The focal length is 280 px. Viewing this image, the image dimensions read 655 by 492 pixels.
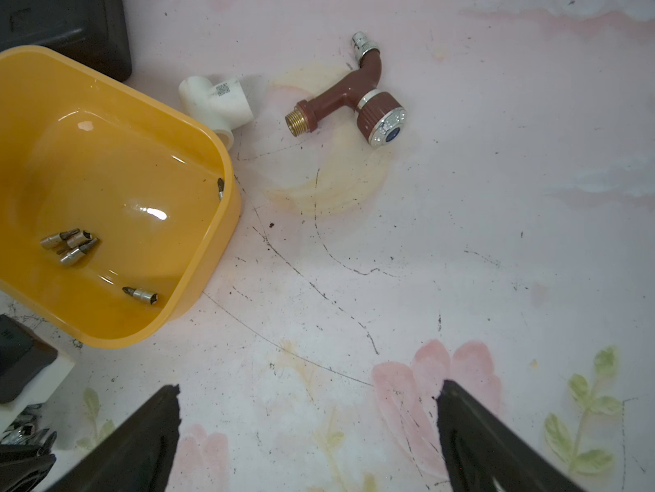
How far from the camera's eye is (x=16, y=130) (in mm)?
232

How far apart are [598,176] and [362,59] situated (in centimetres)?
23.6

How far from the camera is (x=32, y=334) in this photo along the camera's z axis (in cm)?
14.4

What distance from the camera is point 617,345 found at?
0.808 ft

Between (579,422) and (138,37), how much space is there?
53.2 centimetres

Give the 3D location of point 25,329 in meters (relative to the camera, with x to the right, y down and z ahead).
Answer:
(-0.168, 0.043, 0.140)

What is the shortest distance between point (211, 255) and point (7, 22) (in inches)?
10.29

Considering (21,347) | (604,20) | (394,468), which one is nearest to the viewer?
(21,347)

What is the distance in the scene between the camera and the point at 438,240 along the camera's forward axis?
0.840 feet

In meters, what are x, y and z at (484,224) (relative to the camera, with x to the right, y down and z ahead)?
(0.139, -0.018, 0.259)

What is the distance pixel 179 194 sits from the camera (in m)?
0.254

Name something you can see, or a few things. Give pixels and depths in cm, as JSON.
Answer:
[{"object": "white pipe fitting", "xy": [214, 100], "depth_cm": 23.2}]

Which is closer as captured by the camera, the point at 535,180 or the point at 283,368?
the point at 283,368

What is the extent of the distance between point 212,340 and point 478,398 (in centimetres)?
22.7

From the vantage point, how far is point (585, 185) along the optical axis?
0.267m

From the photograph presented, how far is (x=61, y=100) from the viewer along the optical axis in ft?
0.804

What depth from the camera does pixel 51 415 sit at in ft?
0.735
